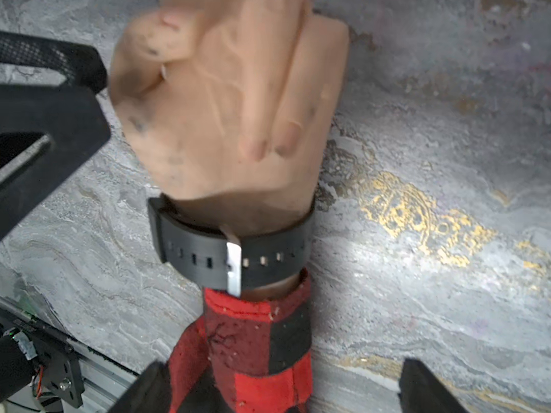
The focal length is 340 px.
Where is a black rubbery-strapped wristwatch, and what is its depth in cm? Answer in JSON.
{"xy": [229, 264], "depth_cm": 12.7}
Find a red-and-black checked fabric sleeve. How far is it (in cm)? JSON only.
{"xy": [239, 360], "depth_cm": 16.1}
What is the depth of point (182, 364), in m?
0.202
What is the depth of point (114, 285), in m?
0.303
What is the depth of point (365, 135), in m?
0.168
